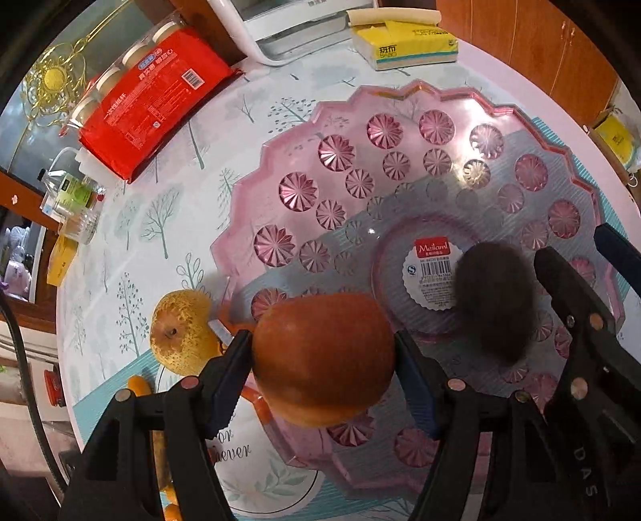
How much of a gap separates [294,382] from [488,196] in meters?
0.189

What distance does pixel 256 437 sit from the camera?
173 mm

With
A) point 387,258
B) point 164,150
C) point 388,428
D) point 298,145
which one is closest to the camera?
point 388,428

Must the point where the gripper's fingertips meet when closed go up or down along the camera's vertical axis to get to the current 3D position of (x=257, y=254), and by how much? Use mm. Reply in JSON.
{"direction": "up", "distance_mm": 46}

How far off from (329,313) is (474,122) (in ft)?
0.600

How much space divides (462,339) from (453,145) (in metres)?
0.149

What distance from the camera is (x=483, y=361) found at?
0.130m

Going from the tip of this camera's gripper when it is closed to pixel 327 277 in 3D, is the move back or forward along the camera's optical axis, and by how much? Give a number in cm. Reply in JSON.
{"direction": "forward", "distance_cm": 4.4}

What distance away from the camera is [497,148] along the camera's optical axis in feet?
0.448

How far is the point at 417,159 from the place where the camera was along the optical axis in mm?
171

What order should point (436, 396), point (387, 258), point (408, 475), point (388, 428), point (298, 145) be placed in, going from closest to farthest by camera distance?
point (436, 396)
point (408, 475)
point (388, 428)
point (298, 145)
point (387, 258)

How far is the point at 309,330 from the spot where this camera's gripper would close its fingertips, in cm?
4.4

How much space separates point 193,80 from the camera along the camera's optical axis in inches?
11.37

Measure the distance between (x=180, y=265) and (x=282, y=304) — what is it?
0.200 m

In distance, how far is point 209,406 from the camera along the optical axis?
6.6cm

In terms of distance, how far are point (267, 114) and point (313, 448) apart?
0.353 m

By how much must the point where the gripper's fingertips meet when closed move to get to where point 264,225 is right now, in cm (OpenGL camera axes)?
(-3.6, 6.6, -3.0)

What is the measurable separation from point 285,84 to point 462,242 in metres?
0.328

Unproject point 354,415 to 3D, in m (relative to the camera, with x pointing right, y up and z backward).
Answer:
(0.015, -0.061, -0.092)

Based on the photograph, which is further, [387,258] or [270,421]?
[387,258]

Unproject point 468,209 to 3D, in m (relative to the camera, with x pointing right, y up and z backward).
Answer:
(0.120, 0.050, -0.166)

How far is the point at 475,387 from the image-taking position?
122 millimetres

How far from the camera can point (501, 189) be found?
146 mm

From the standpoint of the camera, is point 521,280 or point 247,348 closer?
point 247,348

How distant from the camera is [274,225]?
0.164 m

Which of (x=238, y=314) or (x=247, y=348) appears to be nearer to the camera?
(x=247, y=348)

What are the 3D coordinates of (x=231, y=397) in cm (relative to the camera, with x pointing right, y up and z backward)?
(-3.3, -4.8, -8.1)
